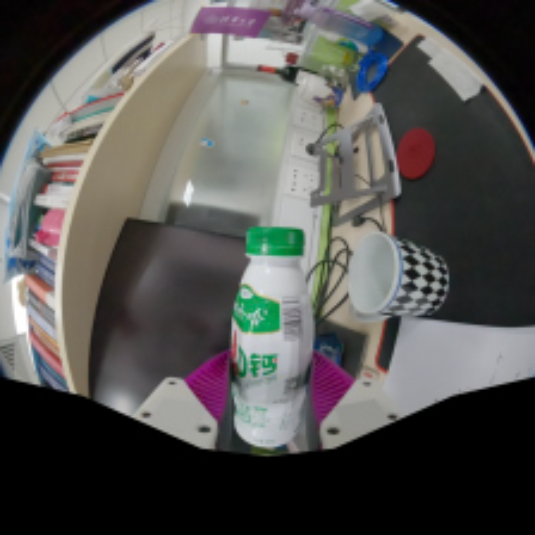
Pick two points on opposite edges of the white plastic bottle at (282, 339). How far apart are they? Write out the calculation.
Physical size ~ 4.6 cm
Edges: (232, 339), (314, 339)
Size in the image = 314 - 232 = 82 px
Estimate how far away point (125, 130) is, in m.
0.255
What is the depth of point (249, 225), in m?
0.474
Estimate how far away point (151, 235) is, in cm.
35.7
